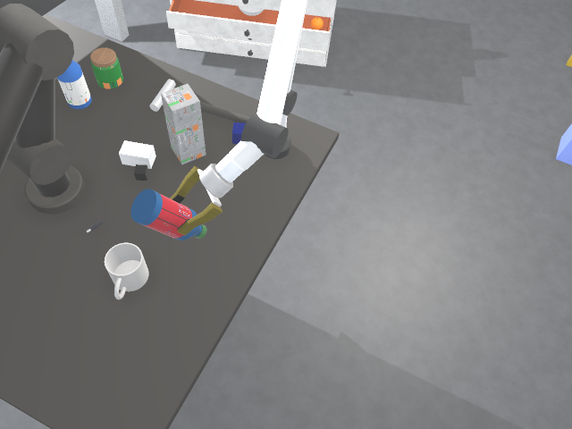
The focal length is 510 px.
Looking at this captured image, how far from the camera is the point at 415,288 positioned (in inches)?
79.62

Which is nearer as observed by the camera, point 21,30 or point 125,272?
point 21,30

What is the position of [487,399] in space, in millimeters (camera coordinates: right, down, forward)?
(713, 652, 1806)

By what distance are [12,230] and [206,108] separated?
1.934 ft

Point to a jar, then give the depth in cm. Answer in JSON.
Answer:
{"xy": [106, 68], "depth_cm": 142.8}

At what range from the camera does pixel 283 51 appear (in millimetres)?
958

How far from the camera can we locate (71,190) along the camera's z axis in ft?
4.115

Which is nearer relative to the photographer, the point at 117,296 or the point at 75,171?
the point at 117,296

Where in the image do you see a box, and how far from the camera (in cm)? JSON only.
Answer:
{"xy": [184, 123], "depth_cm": 124.4}

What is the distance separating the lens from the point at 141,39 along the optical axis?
2711 mm

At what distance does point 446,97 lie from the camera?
8.570 feet

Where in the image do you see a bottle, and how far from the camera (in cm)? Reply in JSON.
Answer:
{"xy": [164, 214], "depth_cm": 95.4}

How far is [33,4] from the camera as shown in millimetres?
1463

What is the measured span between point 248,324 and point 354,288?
437 millimetres

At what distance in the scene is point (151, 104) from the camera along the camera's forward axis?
1438mm

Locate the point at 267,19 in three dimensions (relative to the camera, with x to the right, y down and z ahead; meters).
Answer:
(-0.091, -0.970, 2.538)

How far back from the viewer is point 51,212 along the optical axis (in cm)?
124.4

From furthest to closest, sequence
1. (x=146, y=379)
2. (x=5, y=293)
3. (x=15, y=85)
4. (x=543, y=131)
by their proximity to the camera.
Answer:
1. (x=543, y=131)
2. (x=5, y=293)
3. (x=146, y=379)
4. (x=15, y=85)

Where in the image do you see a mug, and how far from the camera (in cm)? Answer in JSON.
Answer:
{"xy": [124, 264], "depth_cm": 119.1}

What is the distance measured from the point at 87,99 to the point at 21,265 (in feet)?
1.688

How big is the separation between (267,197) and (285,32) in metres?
0.468
